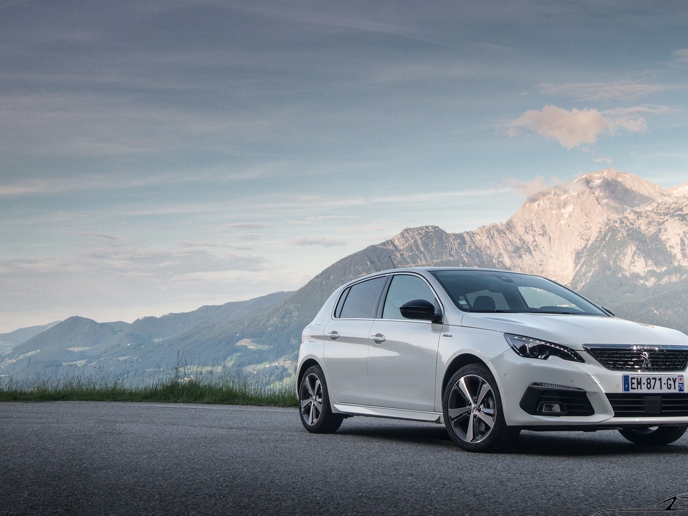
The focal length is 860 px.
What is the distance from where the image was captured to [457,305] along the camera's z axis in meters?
8.41

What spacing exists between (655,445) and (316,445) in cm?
327

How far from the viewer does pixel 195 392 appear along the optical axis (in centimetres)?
1778

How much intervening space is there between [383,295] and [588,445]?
2.67 m

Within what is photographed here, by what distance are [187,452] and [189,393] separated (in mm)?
10268

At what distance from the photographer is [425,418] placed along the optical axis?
8.30 m

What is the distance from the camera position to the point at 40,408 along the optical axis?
14.7 metres

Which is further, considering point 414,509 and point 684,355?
point 684,355

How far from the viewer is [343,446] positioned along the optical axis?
27.1ft

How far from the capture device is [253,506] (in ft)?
16.6

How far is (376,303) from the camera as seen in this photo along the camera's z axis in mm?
9593

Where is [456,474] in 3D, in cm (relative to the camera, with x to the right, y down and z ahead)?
(80, 156, 619)

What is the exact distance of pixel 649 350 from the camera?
7456mm

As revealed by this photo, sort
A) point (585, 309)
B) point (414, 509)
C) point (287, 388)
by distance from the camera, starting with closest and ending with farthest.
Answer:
point (414, 509), point (585, 309), point (287, 388)

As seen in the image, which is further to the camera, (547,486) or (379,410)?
(379,410)

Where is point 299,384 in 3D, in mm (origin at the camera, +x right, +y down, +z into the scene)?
(-544, 1544, 10494)

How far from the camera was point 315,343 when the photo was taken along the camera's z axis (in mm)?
10377

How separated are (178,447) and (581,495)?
4190 millimetres

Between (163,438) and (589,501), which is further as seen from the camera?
(163,438)

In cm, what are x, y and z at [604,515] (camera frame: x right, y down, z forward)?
(139, 137, 461)

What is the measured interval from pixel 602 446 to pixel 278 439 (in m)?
3.23

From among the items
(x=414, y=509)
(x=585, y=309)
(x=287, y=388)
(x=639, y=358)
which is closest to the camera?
(x=414, y=509)

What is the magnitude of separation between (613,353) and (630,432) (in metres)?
1.73
